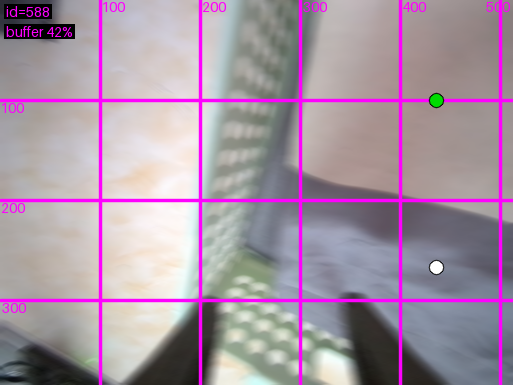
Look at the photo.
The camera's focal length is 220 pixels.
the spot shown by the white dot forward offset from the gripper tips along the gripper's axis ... 2.3 cm
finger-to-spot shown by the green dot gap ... 11.7 cm
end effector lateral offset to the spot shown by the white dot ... right by 8.3 cm
